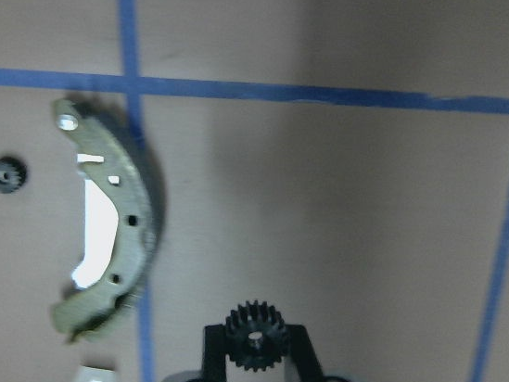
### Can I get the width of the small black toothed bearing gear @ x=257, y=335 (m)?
About 0.022 m.

